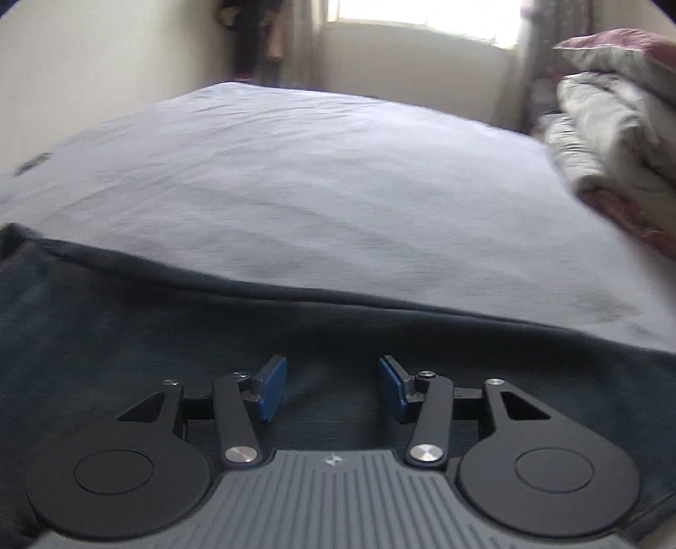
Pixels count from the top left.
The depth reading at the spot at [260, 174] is 38cm.
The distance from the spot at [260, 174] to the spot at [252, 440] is 37cm.
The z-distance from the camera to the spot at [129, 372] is 14cm.
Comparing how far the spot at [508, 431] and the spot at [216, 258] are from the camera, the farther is the spot at [216, 258].
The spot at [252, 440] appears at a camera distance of 6cm.
